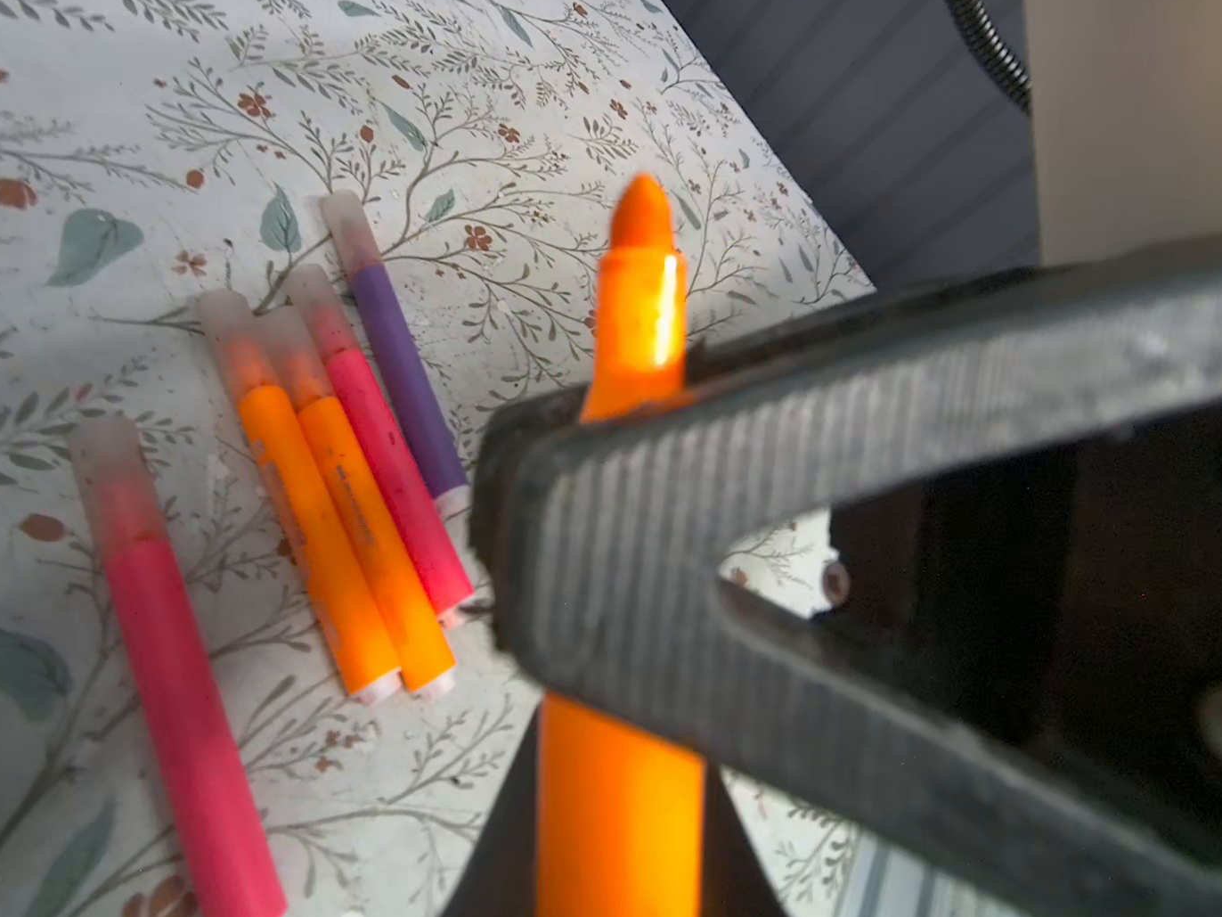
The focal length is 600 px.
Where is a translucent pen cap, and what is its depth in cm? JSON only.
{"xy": [118, 489], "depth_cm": 15.8}
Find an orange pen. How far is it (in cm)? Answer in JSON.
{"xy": [343, 601], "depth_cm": 17.9}
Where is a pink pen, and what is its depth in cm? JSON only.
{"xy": [218, 823], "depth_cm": 14.2}
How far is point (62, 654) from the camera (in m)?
0.15
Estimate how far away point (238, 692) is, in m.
0.17
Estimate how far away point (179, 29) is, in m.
0.25
